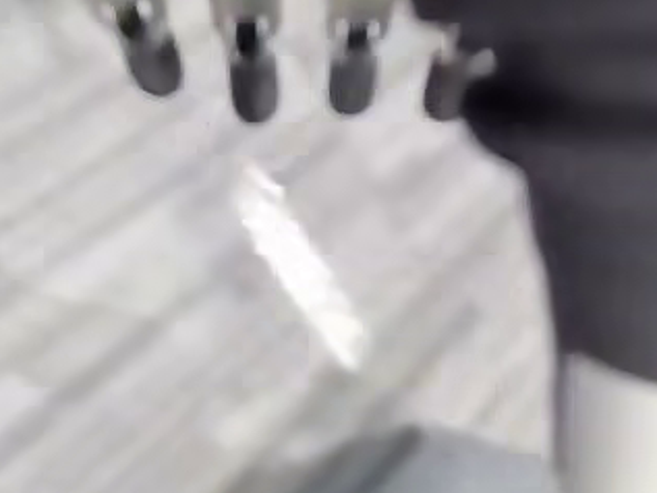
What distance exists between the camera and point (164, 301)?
59.9 centimetres

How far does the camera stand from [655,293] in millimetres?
102

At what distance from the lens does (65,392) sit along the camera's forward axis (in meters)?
0.555

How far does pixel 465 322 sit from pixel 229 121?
386 millimetres

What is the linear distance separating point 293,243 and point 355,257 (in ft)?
0.265

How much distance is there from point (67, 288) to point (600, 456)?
0.507 meters

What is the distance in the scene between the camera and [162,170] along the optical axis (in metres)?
0.599

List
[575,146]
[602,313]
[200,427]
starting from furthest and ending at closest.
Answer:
[200,427], [602,313], [575,146]

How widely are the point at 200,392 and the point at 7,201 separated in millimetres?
249

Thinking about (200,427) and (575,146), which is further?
(200,427)

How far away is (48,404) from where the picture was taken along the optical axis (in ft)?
1.798

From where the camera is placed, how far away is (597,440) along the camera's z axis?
5.56 inches

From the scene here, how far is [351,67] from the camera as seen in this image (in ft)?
0.527

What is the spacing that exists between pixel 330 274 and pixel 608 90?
616mm

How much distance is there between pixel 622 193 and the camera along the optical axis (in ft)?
0.293

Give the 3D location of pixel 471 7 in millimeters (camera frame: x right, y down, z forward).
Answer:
(16, -27, 69)

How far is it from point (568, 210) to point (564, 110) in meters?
0.019

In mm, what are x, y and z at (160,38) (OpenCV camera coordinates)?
(-38, -47, 140)

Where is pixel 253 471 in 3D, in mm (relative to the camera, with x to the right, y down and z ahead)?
(-77, 230, 641)

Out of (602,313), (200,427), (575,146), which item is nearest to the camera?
(575,146)

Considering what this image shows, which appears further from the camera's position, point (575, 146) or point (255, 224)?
point (255, 224)

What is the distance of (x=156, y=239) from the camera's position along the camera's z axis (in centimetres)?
59.5
